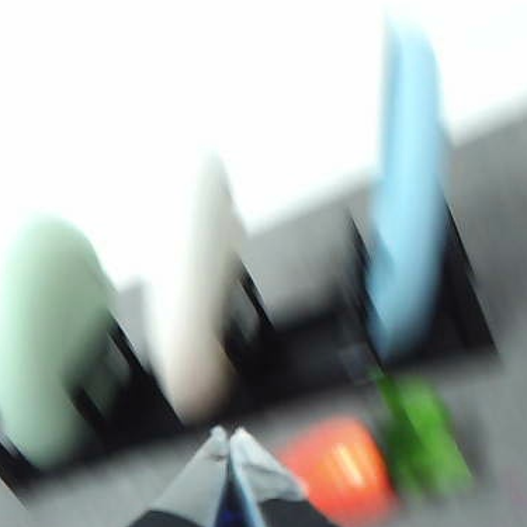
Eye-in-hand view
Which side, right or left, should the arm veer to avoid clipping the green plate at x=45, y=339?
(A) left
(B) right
B
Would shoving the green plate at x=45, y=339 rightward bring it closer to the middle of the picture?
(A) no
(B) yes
B
